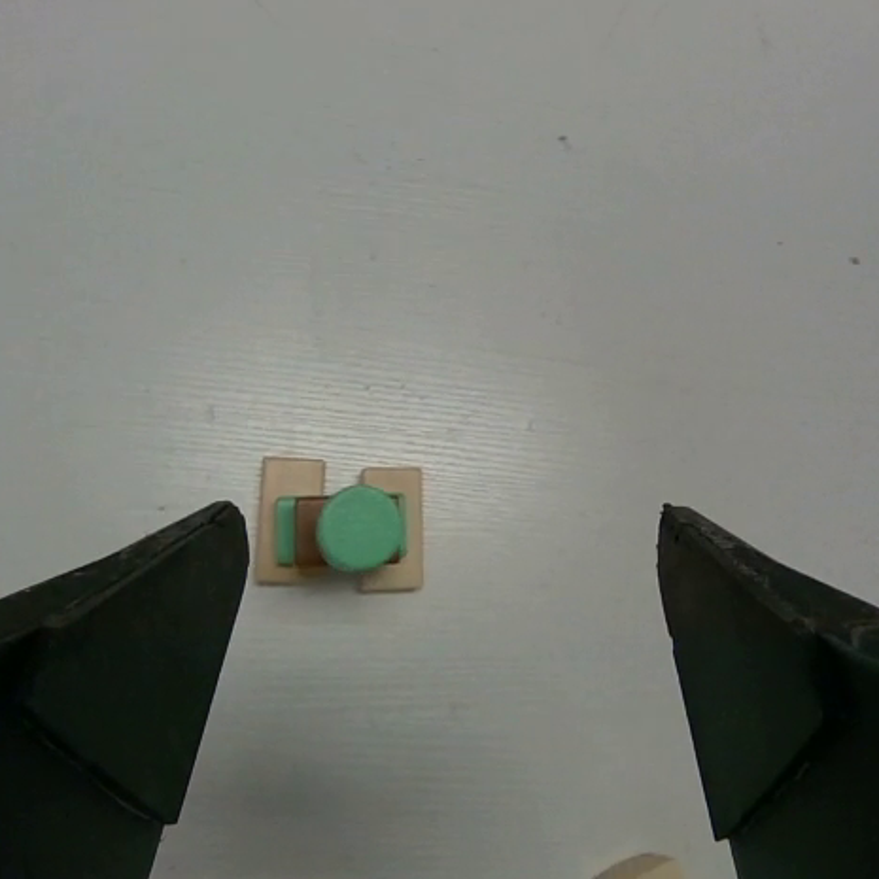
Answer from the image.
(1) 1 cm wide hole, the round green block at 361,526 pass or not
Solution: Nope
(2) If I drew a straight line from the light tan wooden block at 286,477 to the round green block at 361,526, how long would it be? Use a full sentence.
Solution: The direct distance between the light tan wooden block at 286,477 and the round green block at 361,526 works out to 11.5 cm.
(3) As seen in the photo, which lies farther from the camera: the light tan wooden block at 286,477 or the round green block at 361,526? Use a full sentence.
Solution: Between the light tan wooden block at 286,477 and the round green block at 361,526, the more distant from the lens is the light tan wooden block.
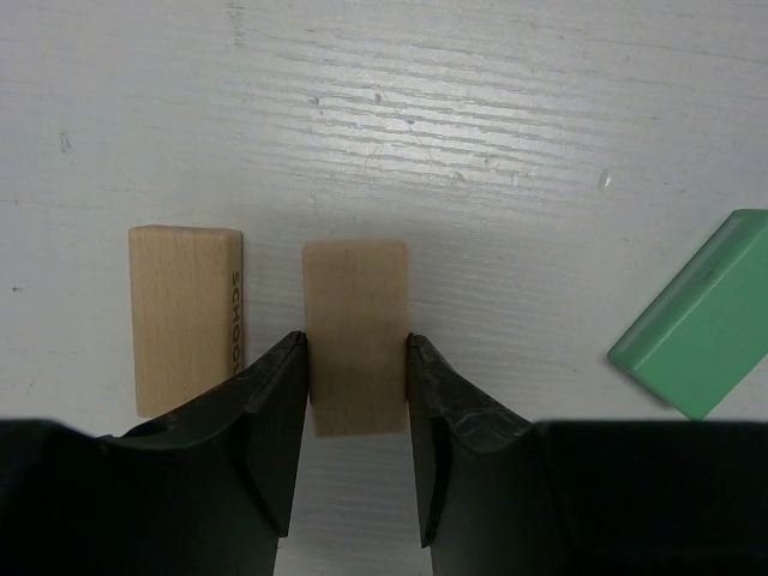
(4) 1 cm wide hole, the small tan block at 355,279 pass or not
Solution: Nope
